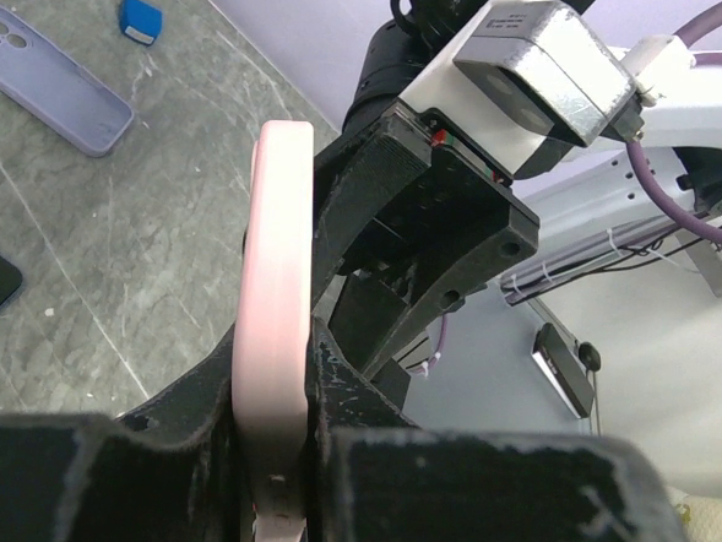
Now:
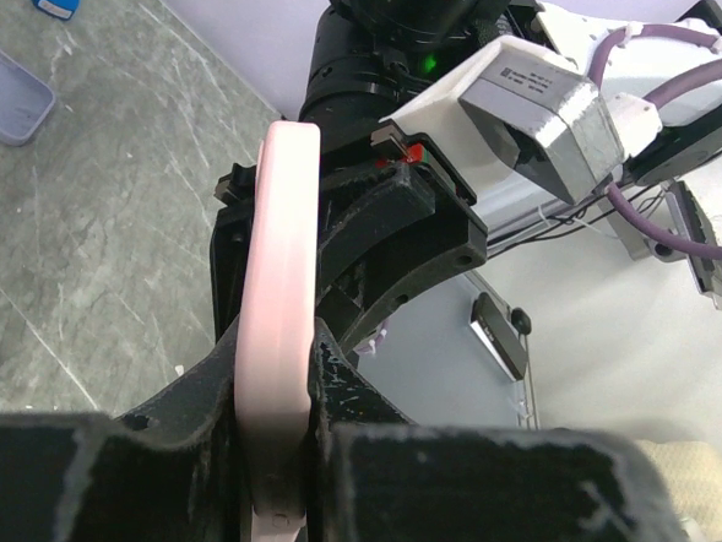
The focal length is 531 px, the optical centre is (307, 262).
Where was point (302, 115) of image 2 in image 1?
[345, 122]
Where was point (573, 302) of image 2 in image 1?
[649, 340]
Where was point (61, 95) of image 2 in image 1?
[140, 112]
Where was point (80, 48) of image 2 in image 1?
[159, 70]
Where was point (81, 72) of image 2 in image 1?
[159, 93]
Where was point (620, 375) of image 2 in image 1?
[704, 424]
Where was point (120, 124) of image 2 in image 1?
[191, 140]
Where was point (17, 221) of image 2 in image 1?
[92, 225]
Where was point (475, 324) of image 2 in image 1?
[537, 355]
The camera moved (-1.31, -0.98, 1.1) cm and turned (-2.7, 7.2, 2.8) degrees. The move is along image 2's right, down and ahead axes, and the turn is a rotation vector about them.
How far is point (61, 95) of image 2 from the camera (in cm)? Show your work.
Match in image 1: (140, 112)
Lens distortion: small
With the camera's turn undone = (140, 112) rotated by (2.7, -7.2, -2.8) degrees = (52, 87)
Disparity in x = 52 - 61 = -9 px, too small to triangulate
Depth: about 49.2 cm
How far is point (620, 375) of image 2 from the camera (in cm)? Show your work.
Match in image 1: (704, 424)
Lens distortion: small
With the camera's turn undone = (704, 424) rotated by (2.7, -7.2, -2.8) degrees = (611, 369)
Disparity in x = 611 - 620 = -9 px, too small to triangulate
Depth: about 129.6 cm
